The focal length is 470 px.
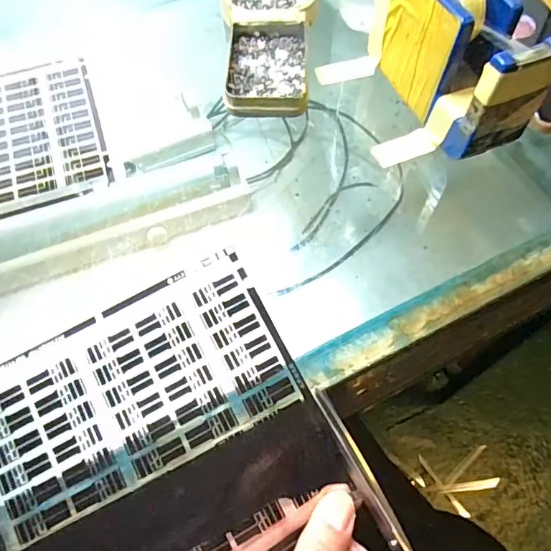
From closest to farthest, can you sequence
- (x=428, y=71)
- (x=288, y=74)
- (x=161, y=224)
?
(x=428, y=71), (x=288, y=74), (x=161, y=224)

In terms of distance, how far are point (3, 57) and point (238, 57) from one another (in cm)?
46.8

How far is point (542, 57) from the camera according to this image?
9.87 inches

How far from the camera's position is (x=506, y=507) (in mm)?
915

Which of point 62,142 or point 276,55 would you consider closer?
point 62,142

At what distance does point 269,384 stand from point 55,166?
215 mm

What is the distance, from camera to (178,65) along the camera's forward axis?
0.771m

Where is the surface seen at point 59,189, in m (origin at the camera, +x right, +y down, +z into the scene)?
(-0.144, -0.058, 0.311)

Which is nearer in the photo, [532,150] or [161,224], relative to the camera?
[161,224]

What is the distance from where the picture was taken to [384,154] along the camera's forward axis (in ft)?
1.046

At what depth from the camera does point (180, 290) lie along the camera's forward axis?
23.9 cm

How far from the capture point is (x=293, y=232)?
1.623 ft

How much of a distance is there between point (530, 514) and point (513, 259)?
86.1 cm

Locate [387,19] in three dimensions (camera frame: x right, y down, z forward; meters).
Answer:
(0.078, -0.179, 0.324)

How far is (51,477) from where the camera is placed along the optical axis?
0.722 feet

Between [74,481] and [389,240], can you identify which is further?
[389,240]

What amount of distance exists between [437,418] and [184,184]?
31.02 inches

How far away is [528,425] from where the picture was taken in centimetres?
99.8

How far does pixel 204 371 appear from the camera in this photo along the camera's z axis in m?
0.229

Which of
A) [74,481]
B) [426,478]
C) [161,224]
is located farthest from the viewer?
[426,478]

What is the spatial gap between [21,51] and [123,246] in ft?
1.282

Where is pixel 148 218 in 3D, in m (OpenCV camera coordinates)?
(-0.129, -0.058, 0.470)

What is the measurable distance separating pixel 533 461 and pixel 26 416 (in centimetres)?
103.3
